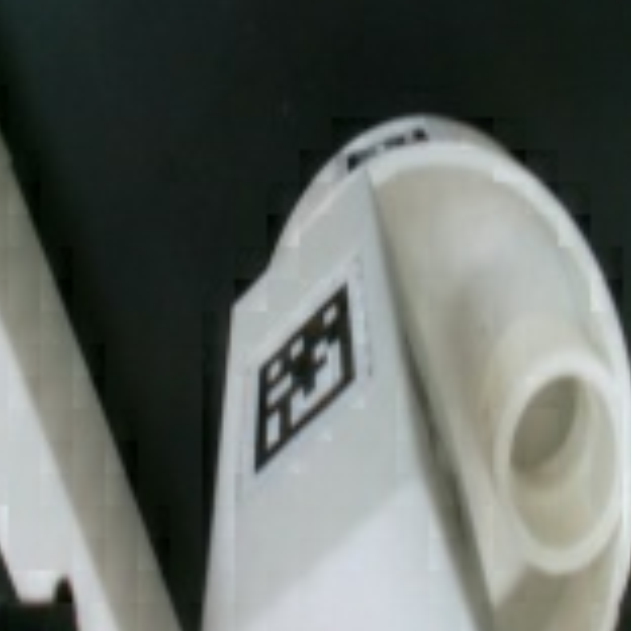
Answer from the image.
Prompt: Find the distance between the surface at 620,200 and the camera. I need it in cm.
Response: Approximately 18.0 cm.

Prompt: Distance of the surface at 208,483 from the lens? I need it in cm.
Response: Approximately 19.4 cm.

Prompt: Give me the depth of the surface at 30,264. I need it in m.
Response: Approximately 0.175 m.

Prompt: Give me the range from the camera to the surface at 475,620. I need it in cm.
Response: Approximately 8.5 cm.

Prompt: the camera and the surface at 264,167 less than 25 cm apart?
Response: Yes.

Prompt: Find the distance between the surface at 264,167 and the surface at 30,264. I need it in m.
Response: Approximately 0.066 m.

